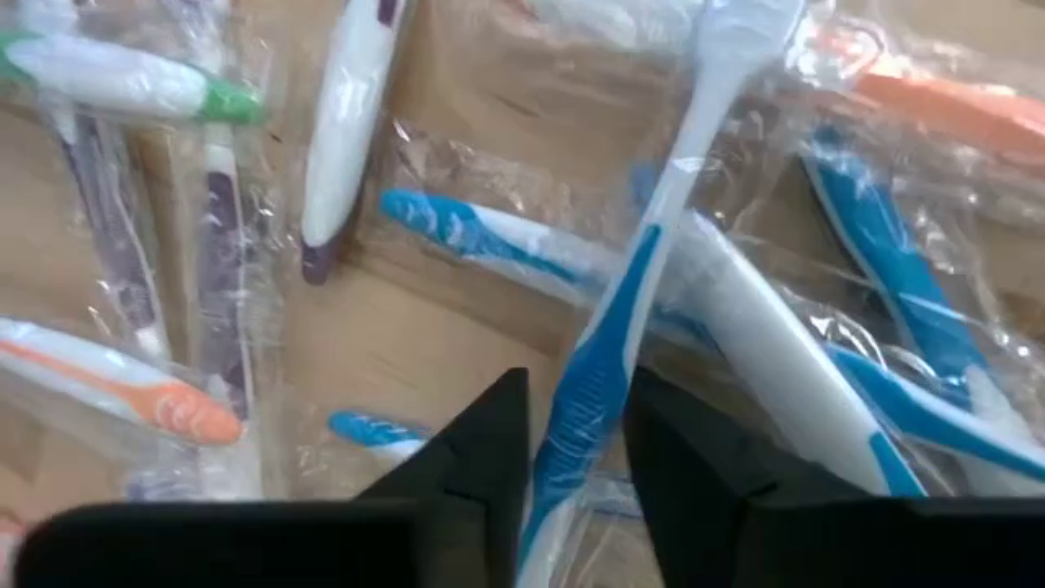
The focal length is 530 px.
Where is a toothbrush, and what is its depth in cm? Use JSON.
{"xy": [368, 26], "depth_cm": 10.9}
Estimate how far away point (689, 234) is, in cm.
8.9
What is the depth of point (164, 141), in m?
0.14
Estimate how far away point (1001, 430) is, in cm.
8.6
